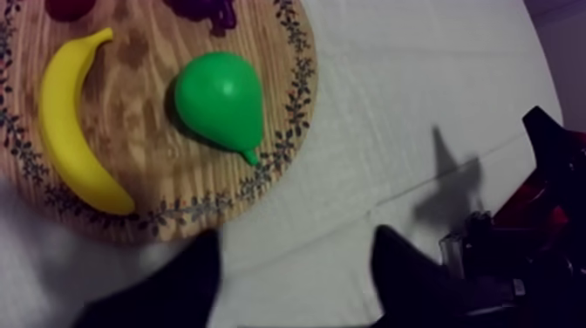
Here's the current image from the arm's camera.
Query: Width of the pear @ (220, 99) please. Give it in mm.
Result: 68
Query: How far apart, point to point, are the pear @ (220, 99) and the wooden board @ (144, 152), in mm?
Result: 84
Query: Depth of the pear @ (220, 99) from the viewer, in mm?
Result: 240
Query: How far is the wooden board @ (144, 152) from where the picture was taken, in mm?
Result: 263
